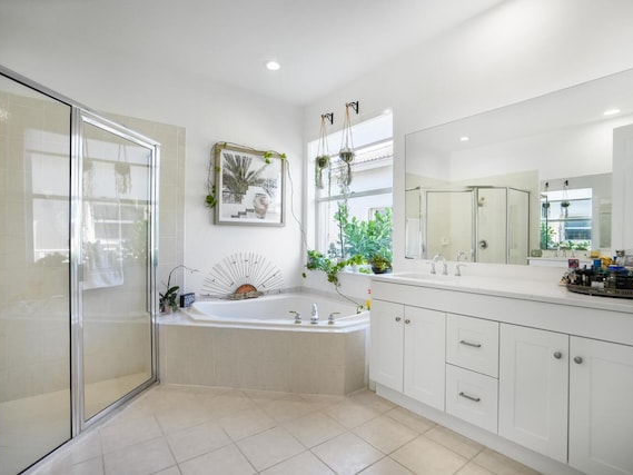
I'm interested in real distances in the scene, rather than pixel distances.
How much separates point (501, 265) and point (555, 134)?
841 millimetres

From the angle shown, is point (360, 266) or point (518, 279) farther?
point (360, 266)

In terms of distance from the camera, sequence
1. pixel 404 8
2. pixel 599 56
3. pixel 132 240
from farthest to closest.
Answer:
pixel 132 240 → pixel 404 8 → pixel 599 56

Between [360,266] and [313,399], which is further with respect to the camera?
[360,266]

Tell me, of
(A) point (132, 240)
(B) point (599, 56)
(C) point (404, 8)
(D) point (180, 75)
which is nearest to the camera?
(B) point (599, 56)

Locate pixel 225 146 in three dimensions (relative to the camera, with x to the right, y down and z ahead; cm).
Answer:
(-90, -91, 332)

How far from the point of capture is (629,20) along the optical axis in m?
1.63

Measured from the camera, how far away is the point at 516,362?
5.20 ft

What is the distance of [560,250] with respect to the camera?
1.84 meters

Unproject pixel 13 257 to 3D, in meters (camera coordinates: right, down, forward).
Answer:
(-1.67, 0.11, 1.90)

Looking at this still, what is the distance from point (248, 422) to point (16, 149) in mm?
2109

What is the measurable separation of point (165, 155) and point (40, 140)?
1.05m

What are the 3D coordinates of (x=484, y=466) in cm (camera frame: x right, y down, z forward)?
(83, 113, 161)

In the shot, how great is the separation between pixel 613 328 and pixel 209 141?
10.7 ft

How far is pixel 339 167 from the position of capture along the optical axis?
11.5 feet

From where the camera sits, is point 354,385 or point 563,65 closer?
point 563,65

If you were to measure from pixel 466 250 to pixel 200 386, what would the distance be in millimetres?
2189

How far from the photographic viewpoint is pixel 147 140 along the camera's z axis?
2.62m

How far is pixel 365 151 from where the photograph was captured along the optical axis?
341 cm

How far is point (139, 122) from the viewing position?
2917mm

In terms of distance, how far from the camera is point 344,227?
358cm

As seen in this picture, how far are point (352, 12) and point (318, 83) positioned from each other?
1072mm

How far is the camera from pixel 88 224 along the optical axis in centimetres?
217
